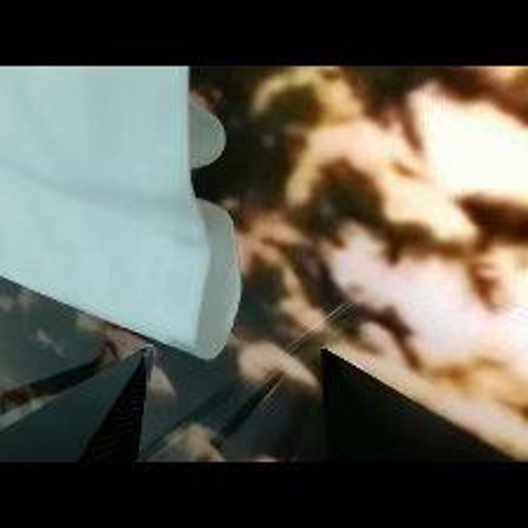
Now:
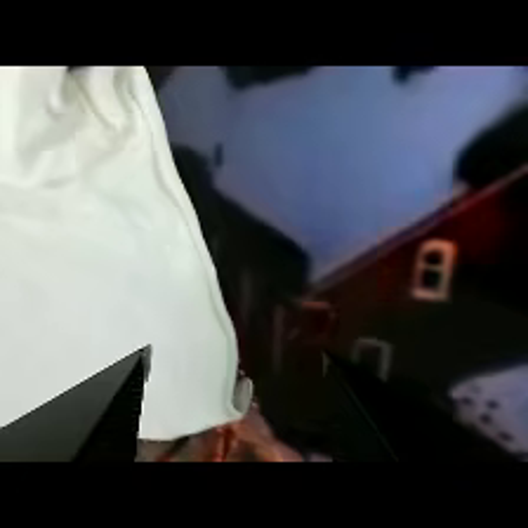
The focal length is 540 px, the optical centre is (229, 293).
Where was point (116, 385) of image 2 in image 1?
on the gripper
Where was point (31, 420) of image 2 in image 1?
on the gripper
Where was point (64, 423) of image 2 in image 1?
on the gripper
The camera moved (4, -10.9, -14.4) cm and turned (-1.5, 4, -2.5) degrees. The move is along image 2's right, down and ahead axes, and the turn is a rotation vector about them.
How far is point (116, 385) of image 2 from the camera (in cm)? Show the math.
Match in image 1: it moves with the camera, so can't triangulate
Depth ≈ 13.3 cm
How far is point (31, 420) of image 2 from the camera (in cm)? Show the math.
Match in image 1: it moves with the camera, so can't triangulate
Depth ≈ 11.2 cm
